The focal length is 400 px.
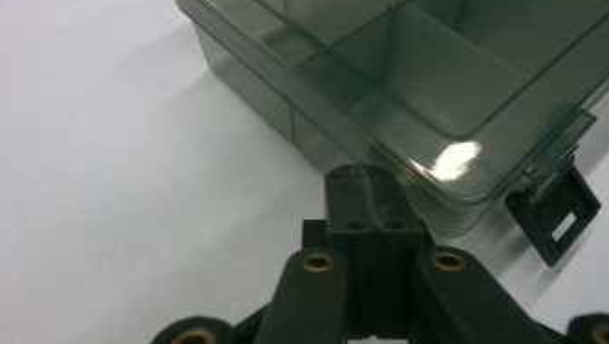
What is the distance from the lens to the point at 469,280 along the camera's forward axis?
0.207 feet

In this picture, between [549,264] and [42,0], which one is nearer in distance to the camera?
[549,264]

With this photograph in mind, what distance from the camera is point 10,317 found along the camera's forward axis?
124mm

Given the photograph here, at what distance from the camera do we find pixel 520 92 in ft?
0.35

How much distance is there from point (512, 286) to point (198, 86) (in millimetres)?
143

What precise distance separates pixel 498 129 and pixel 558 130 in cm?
1.7

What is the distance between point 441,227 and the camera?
95mm

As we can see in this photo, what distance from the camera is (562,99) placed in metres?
0.11

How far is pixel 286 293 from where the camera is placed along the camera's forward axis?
0.06 metres

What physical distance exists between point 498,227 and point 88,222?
0.14 meters

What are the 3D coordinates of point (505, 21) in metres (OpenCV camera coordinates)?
(0.082, -0.062, 0.157)

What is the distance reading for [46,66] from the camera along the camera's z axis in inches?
7.28

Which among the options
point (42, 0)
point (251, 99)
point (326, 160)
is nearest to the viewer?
point (326, 160)

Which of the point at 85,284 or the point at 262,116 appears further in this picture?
the point at 262,116

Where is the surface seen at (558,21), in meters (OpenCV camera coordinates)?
(0.094, -0.056, 0.140)

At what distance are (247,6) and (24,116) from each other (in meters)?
0.11

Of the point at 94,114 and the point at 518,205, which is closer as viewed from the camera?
the point at 518,205

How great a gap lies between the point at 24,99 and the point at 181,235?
0.333ft

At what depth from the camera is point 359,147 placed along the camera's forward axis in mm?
93

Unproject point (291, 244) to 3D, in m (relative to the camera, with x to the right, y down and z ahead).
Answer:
(-0.004, 0.024, 0.132)

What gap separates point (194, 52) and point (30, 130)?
2.94 inches

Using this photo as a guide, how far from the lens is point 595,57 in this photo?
114mm

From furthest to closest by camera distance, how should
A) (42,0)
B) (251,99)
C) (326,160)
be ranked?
(42,0) > (251,99) > (326,160)
